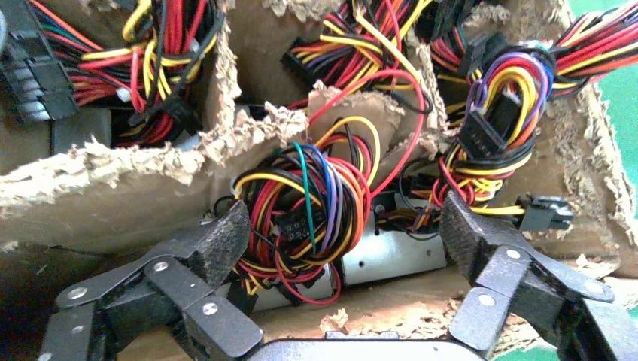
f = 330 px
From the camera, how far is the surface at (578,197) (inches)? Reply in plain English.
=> The surface at (578,197) has a depth from the camera of 6.9 inches.
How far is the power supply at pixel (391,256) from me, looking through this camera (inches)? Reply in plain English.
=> The camera is separated from the power supply at pixel (391,256) by 9.4 inches.
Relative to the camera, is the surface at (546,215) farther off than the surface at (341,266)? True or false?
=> false
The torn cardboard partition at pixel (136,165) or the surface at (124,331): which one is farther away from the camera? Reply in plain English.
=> Comparing how far the torn cardboard partition at pixel (136,165) and the surface at (124,331) are from the camera, the farther is the torn cardboard partition at pixel (136,165).
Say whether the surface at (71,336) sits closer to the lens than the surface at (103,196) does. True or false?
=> true
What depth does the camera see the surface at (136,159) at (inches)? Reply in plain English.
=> The surface at (136,159) is at a depth of 4.6 inches.
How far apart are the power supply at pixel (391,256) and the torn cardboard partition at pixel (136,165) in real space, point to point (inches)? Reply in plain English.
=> The segment joining the power supply at pixel (391,256) and the torn cardboard partition at pixel (136,165) has a length of 7.1 inches.
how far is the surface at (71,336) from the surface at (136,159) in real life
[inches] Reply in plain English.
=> Going straight from the surface at (136,159) to the surface at (71,336) covers 2.4 inches.
